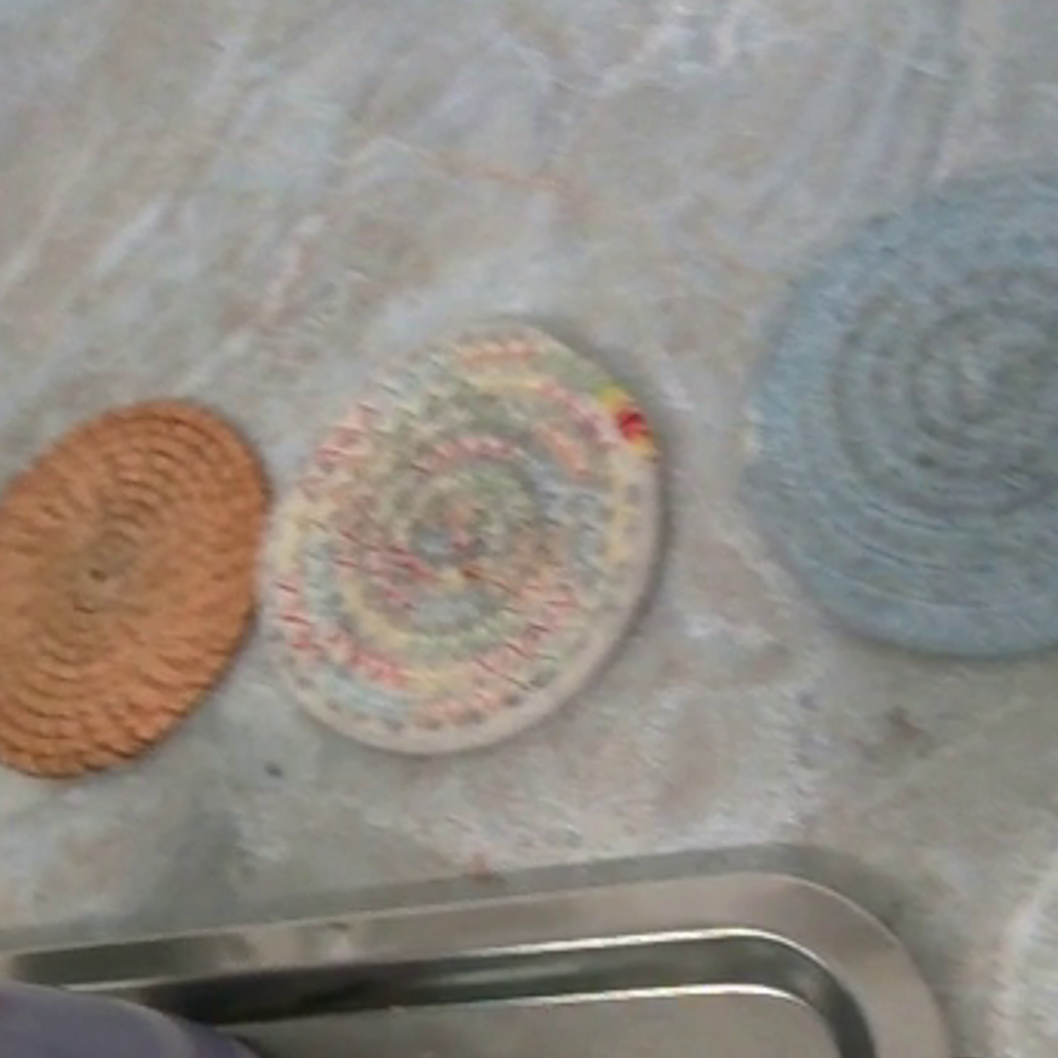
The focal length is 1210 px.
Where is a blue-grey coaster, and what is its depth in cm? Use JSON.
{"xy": [1010, 406], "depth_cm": 23.8}
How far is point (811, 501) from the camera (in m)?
0.248
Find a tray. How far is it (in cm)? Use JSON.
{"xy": [667, 1007], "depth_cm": 23.3}
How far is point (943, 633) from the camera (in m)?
0.228
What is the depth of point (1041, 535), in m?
0.228
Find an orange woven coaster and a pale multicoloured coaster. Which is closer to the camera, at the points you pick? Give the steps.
Orange woven coaster: pixel (102, 590), depth ≈ 31.9 cm
Pale multicoloured coaster: pixel (458, 535), depth ≈ 27.8 cm
Depths: 27.8 < 31.9
Answer: pale multicoloured coaster
